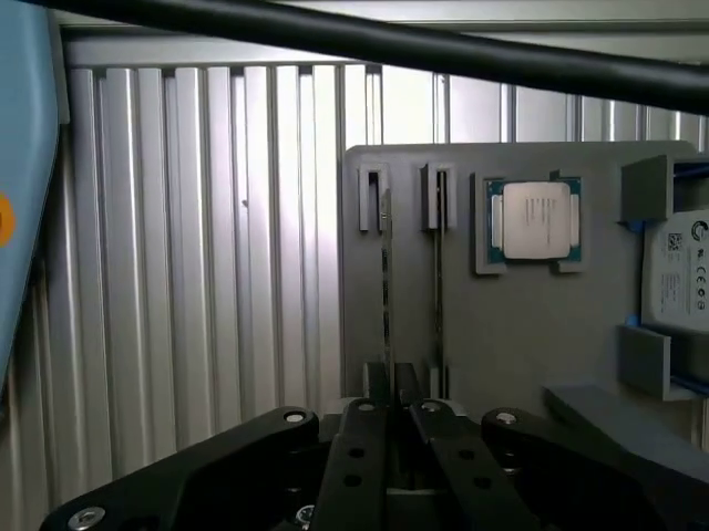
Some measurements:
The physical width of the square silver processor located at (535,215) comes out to 4.9 centimeters.
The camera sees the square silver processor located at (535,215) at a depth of 23.9 centimeters.
